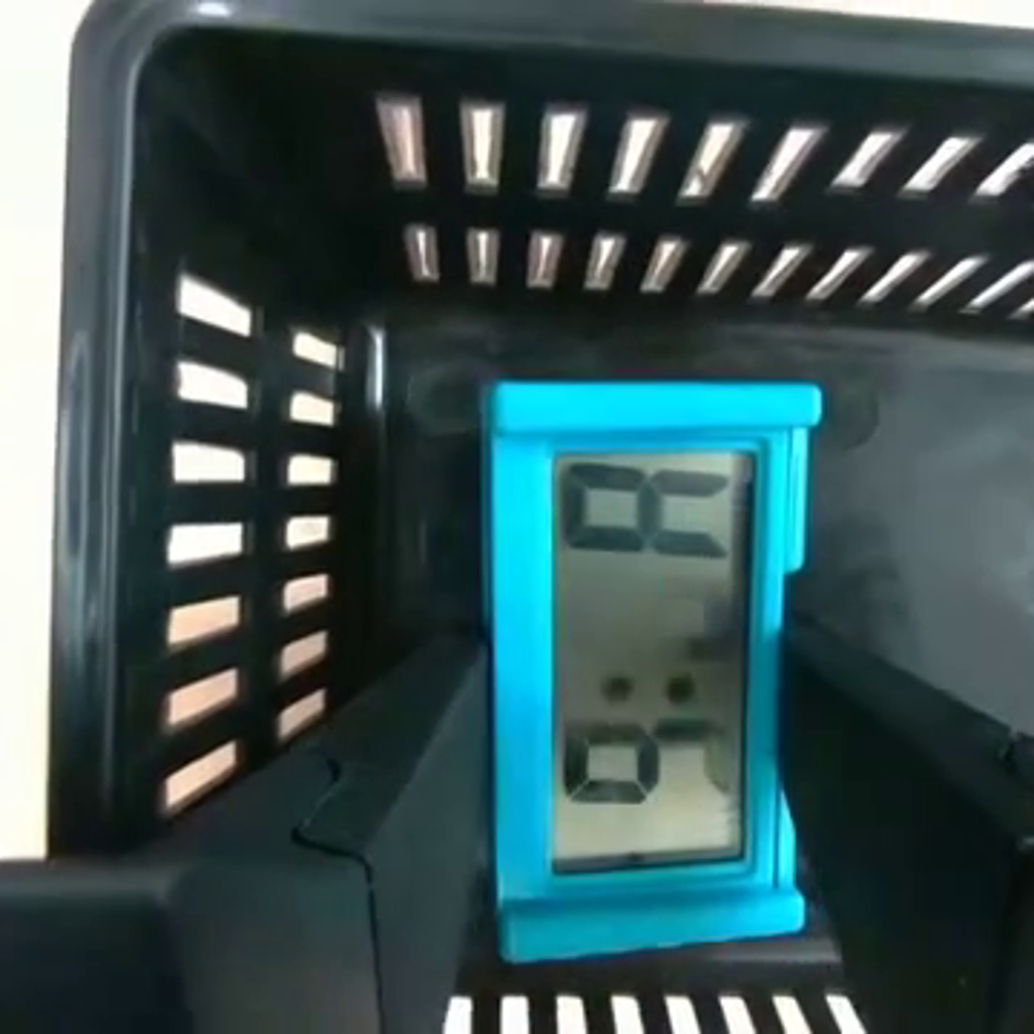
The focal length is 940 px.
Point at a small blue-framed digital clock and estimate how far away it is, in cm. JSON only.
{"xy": [607, 659], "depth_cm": 9.9}
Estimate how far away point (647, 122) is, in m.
0.077
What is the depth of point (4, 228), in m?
0.119
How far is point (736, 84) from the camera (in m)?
0.071
